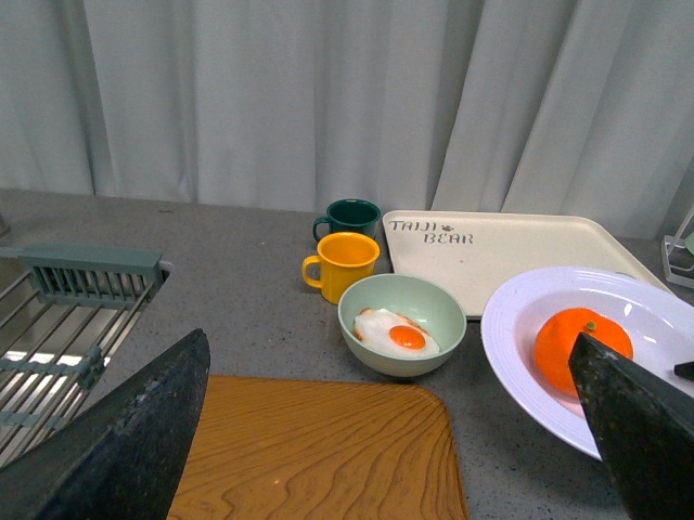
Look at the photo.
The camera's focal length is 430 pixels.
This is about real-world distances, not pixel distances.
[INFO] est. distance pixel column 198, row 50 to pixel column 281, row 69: 12 centimetres
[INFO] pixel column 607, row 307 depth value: 45 centimetres
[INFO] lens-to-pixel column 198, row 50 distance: 62 centimetres
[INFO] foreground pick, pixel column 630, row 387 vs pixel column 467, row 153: pixel column 630, row 387
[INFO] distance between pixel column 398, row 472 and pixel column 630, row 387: 31 centimetres
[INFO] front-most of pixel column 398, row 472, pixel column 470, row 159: pixel column 398, row 472
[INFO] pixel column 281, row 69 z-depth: 63 centimetres
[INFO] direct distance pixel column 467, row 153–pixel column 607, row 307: 33 centimetres
